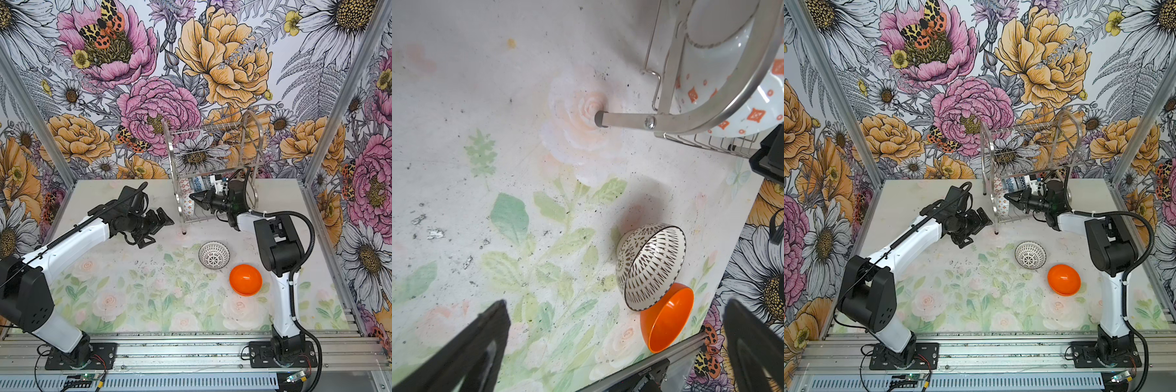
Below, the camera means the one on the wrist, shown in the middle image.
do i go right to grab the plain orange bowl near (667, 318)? Yes.
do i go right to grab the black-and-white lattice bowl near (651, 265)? Yes.
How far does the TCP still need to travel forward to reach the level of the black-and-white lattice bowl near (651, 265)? It's 18.9 cm.
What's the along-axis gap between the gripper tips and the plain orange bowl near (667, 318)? 19.3 cm along the approach axis.
